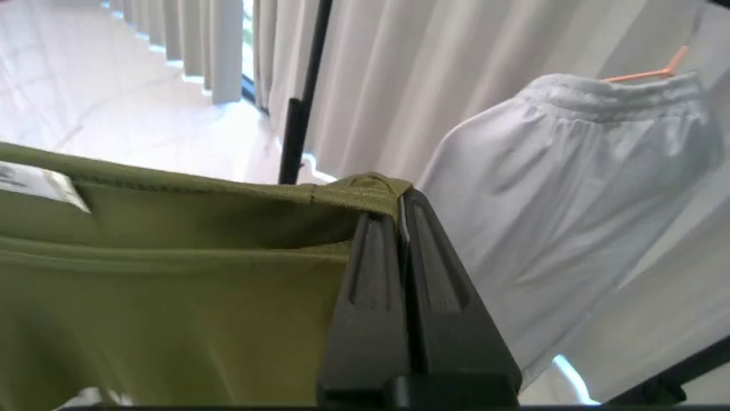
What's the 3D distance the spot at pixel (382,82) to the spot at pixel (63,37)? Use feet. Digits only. 6.5
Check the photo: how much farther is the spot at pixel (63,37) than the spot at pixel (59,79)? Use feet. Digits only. 0.9
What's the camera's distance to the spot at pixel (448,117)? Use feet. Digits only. 4.0
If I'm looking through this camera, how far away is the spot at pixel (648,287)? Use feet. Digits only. 3.2
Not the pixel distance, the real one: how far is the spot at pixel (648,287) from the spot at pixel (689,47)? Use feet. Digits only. 2.0
